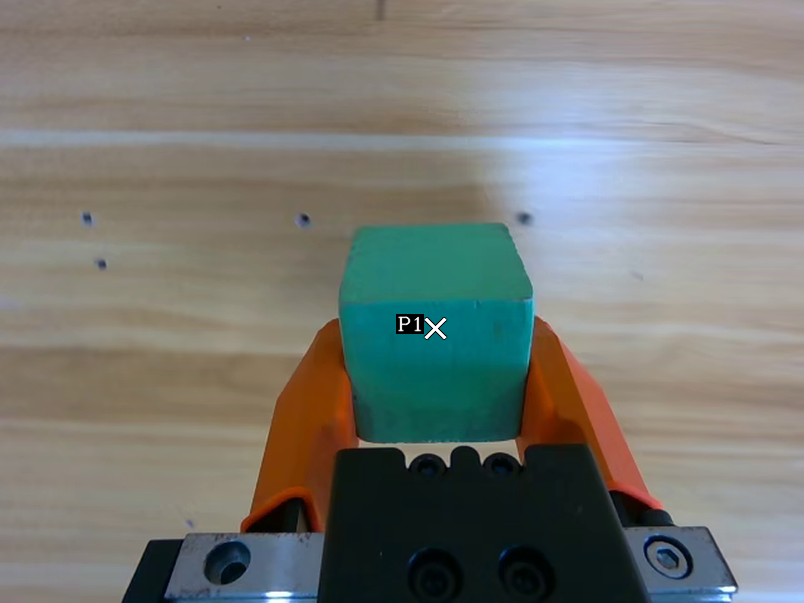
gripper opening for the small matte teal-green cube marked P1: 4.0 centimeters
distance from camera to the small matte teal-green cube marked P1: 10.5 centimeters
